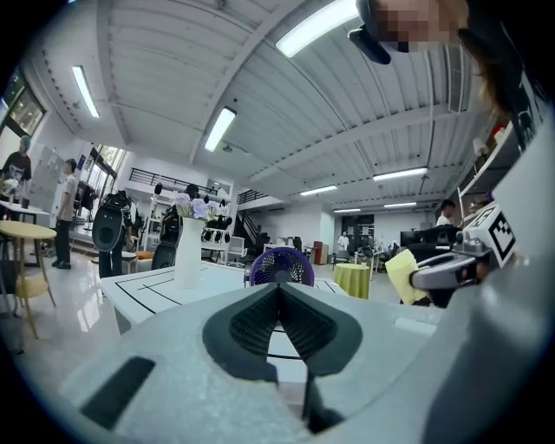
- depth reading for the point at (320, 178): 369 cm
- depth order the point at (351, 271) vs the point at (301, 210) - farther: the point at (301, 210)
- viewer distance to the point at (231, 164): 342 cm
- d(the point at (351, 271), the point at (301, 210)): 392 cm
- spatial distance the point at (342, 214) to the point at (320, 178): 273 cm
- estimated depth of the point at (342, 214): 560 cm
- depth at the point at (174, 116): 164 cm
